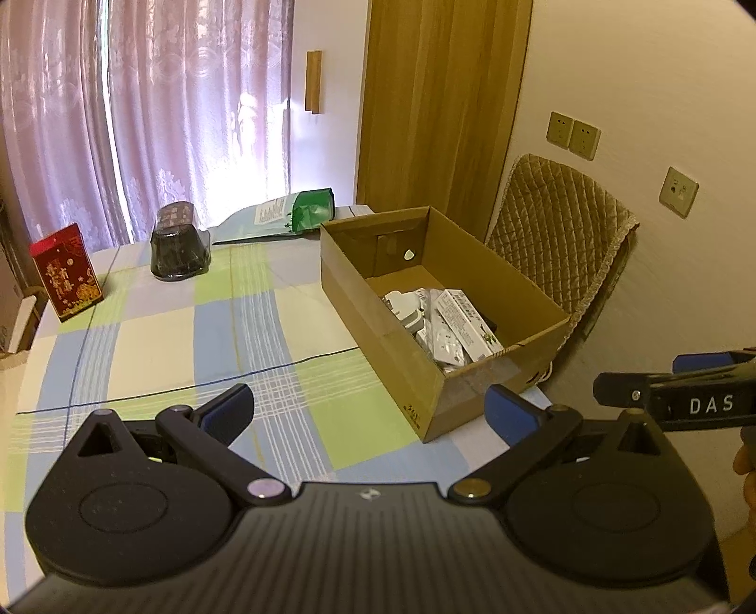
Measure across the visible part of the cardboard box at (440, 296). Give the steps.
Real size ~ 24.6 cm
Edges: (360, 348), (500, 258)
Size in pixels = sqrt((500 - 360)**2 + (348 - 258)**2) = 166 px
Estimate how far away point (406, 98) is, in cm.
75.8
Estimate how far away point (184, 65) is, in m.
1.07
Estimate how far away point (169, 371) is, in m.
0.44
